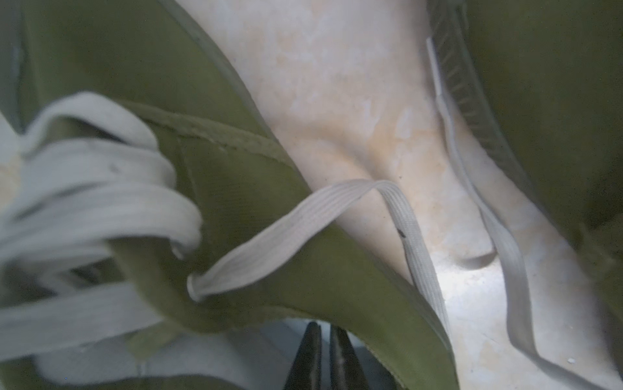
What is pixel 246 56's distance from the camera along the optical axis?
101 millimetres

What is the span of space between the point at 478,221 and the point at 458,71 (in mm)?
66

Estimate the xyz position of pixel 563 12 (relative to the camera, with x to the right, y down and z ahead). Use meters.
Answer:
(0.057, -0.042, 0.050)

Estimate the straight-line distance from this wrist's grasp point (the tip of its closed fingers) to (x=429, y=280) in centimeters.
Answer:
6.1

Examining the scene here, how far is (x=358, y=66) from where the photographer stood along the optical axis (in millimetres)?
95

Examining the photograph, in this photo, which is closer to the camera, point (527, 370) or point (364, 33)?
point (364, 33)

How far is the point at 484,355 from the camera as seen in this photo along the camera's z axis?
128 millimetres

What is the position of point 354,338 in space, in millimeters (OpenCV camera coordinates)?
(14, 46, 79)

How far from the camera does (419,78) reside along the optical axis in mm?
92

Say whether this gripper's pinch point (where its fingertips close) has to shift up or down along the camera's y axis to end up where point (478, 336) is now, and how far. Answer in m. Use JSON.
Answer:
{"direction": "down", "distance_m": 0.020}

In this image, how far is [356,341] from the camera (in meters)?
0.082

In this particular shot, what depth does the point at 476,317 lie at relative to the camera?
121 mm

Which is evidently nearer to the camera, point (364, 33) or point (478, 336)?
point (364, 33)

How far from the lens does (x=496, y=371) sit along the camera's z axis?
130 mm

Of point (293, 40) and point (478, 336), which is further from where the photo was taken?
point (478, 336)

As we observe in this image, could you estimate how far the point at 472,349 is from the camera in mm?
128

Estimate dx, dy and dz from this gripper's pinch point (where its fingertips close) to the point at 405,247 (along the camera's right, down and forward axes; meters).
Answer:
(0.046, -0.029, 0.018)

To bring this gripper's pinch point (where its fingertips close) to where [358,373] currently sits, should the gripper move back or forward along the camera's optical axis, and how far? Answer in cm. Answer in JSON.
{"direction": "back", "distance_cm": 3.1}

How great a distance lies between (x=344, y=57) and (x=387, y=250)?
0.090 metres

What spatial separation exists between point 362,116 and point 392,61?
2.3 centimetres

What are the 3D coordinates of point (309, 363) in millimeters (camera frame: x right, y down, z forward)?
(-3, 47, 69)

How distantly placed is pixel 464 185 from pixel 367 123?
0.171 ft

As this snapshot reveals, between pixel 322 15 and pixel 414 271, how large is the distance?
0.119 meters

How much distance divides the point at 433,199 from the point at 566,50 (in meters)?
0.063

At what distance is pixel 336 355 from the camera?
2.87 inches
